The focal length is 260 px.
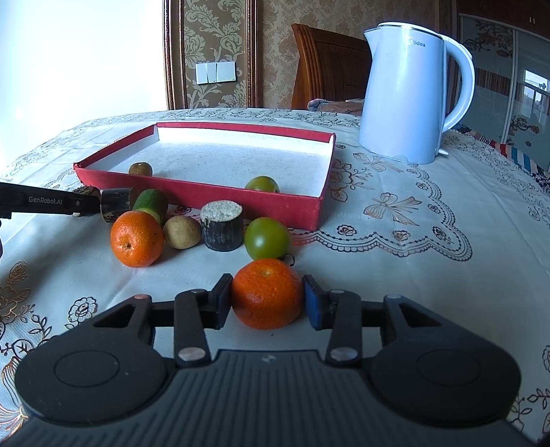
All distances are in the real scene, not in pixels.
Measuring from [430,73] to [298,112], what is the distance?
0.37 m

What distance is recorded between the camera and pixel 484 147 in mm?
541

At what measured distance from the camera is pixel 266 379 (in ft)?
0.16

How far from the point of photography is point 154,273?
0.579ft

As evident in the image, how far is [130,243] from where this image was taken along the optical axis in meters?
0.16

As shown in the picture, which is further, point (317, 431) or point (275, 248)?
point (275, 248)

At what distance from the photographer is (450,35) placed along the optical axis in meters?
1.80

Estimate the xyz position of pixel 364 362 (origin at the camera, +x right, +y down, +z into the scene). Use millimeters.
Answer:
(22, 35, 55)

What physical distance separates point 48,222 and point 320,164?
1.173 ft

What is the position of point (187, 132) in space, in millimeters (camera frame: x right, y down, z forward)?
(-149, -155, 405)

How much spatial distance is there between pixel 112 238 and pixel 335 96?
1.34m

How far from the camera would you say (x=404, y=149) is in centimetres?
37.1

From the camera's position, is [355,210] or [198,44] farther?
[198,44]

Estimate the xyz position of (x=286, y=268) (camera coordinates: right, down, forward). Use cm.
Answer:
(0.6, 2.3, 13.2)

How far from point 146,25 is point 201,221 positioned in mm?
993

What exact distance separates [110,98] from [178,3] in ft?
1.52

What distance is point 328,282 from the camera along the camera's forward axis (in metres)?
0.18

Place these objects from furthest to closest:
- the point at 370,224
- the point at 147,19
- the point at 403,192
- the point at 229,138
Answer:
1. the point at 147,19
2. the point at 229,138
3. the point at 403,192
4. the point at 370,224

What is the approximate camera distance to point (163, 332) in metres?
0.13

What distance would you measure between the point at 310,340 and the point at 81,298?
0.532 ft

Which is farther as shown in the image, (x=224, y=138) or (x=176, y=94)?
(x=176, y=94)

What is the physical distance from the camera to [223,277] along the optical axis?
0.429 feet

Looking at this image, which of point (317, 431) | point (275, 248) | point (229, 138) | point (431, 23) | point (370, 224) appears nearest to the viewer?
point (317, 431)
